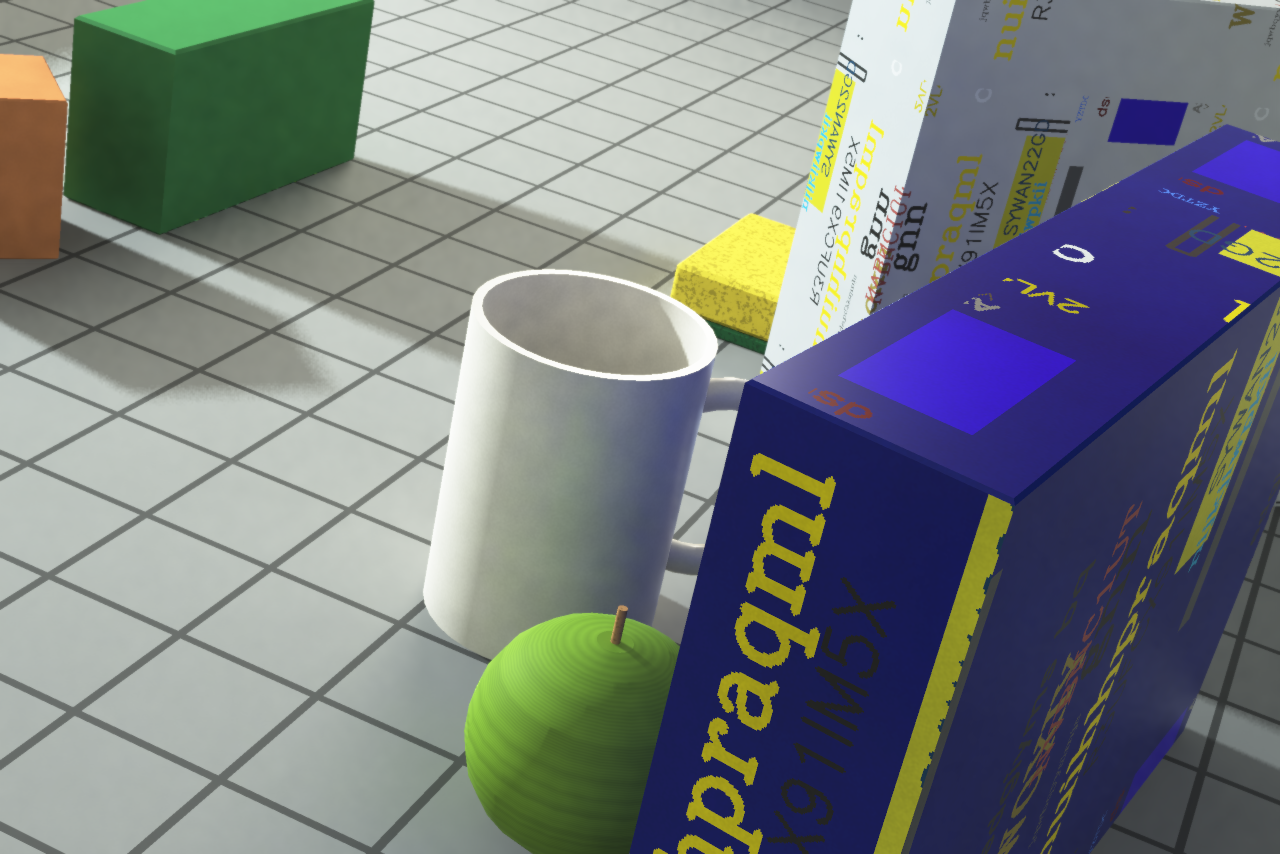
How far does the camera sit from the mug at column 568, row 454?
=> 53.3 centimetres
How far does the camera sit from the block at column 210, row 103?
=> 78.9 centimetres
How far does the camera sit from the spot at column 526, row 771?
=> 46.2 centimetres
